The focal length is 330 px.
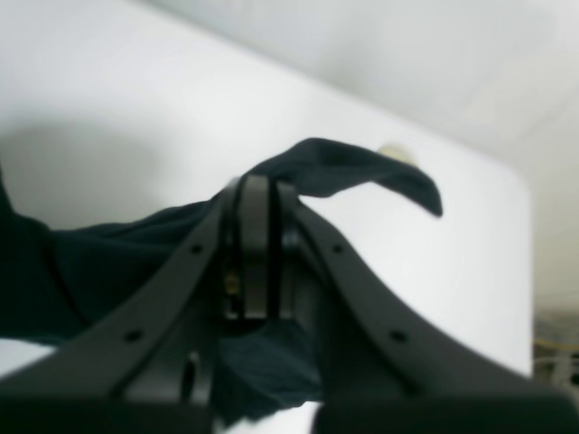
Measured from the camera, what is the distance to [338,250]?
8.6 cm

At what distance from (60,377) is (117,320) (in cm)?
1.4

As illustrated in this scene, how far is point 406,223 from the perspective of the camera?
1.476 ft

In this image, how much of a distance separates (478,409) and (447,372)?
0.044 ft

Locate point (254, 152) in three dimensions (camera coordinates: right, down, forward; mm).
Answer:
(-45, -81, 414)

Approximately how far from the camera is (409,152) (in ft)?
1.639

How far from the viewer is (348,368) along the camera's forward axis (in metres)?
0.070

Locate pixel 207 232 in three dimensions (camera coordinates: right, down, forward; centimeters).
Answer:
(-2.3, 0.4, 9.0)

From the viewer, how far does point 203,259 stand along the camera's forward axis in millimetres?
80

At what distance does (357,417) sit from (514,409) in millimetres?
18

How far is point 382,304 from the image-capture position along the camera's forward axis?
0.067m

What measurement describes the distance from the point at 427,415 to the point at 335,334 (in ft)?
0.115

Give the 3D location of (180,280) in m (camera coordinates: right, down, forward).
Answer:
(-0.025, 0.014, 0.073)

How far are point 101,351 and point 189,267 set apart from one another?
0.090 feet

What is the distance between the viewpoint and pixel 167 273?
7.5cm

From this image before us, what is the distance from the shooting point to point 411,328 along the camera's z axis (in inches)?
2.40

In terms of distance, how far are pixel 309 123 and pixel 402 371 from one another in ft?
1.418

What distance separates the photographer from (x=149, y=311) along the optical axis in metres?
0.063
